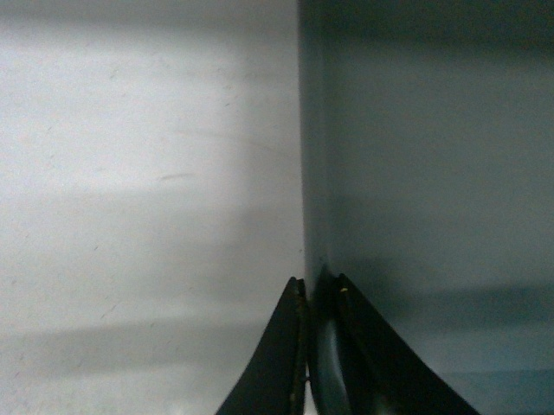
Looking at this photo, what's the depth of point (183, 245) in centimeters? A rough figure will do.
11
how about point (494, 210), is it farther than 5cm from the camera
(Y/N)
Y
depth from camera for point (353, 317)
Give it in centimeters. A rough figure will do.
8
Guess how far point (44, 191) is from the lens. Give it in centimeters. A rough figure will do.
11
